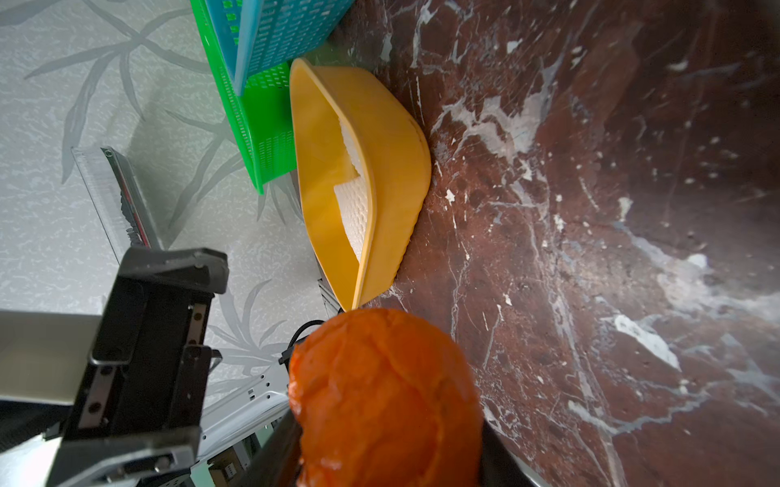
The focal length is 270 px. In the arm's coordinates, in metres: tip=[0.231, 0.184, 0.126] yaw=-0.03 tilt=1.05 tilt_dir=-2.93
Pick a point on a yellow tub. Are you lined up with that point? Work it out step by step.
Yellow tub: pixel (331, 92)
Where the gripper would land if lowered straight down: (582, 271)
Gap right in the image ≈ -0.160 m
Gap up in the image ≈ 0.058 m
Image right, in the arm's axes = (cos(yaw), sin(yaw)) = (cos(-0.03), sin(-0.03)) = (1.000, -0.030)
Image up, in the arm's axes = (-sin(yaw), cos(yaw)) = (0.030, 1.000)
Move = gap right · image right + gap up · image up = -0.160 · (1.000, -0.030) + 0.058 · (0.030, 1.000) = (-0.158, 0.063) m
Goal = tip + move = (0.231, 0.184) + (-0.158, 0.063) = (0.073, 0.247) m
Length of the move = √((-0.158)² + 0.063²) = 0.170 m
Lined up (within 0.02 m)? 0.170 ≥ 0.02, so no
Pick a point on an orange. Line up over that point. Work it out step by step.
Orange: pixel (386, 398)
Where the gripper would land if lowered straight down: (582, 271)
Gap right in the image ≈ 0.012 m, ignoring height (the point only appears left of the landing spot because of the viewpoint)
Gap up in the image ≈ 0.033 m, ignoring height (the point only appears below the landing spot because of the viewpoint)
Image right, in the arm's axes = (cos(yaw), sin(yaw)) = (cos(-0.03), sin(-0.03)) = (1.000, -0.030)
Image up, in the arm's axes = (-sin(yaw), cos(yaw)) = (0.030, 1.000)
Move = gap right · image right + gap up · image up = 0.012 · (1.000, -0.030) + 0.033 · (0.030, 1.000) = (0.013, 0.033) m
Goal = tip + move = (0.231, 0.184) + (0.013, 0.033) = (0.244, 0.217) m
Length of the move = √(0.013² + 0.033²) = 0.035 m
Already lined up (within 0.02 m)? 0.035 ≥ 0.02, so no
